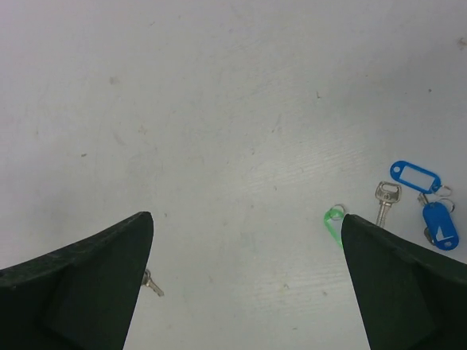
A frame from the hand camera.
Q: Which edge of the photo, right or left, is the blue tag located at x=441, y=227 farther from?
A: left
Q: Which way should the camera pan to bring the small key located at x=387, y=193 to the centre of the view, right or left?
A: right
